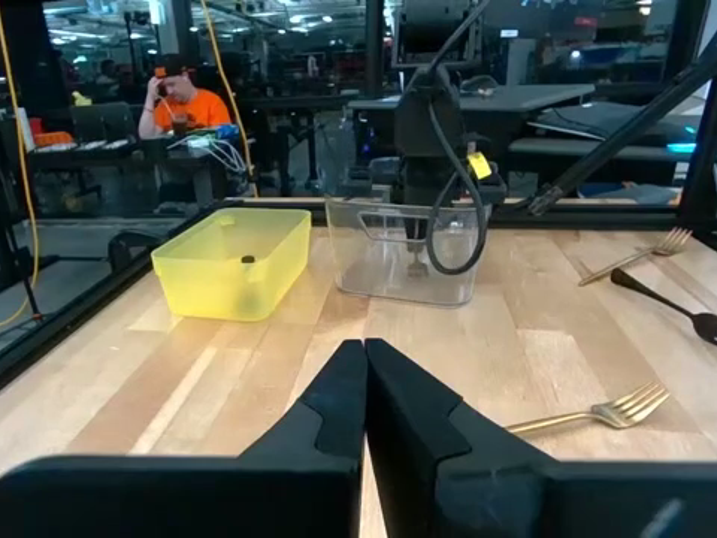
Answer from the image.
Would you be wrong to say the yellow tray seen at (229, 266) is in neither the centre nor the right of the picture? no
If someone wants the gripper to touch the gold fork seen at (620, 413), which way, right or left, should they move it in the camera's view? right
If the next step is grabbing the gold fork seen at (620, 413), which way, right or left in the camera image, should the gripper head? right
